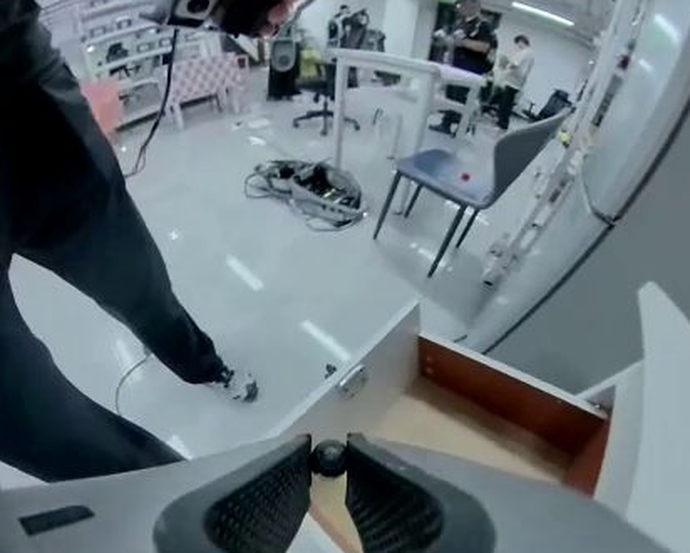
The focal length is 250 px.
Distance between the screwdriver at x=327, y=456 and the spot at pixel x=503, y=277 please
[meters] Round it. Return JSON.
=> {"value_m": 1.17}
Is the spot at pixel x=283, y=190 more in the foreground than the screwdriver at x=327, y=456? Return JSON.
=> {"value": false}
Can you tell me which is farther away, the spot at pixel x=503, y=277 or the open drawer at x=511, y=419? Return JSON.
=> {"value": "spot at pixel x=503, y=277"}
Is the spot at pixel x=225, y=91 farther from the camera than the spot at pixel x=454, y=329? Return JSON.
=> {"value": true}
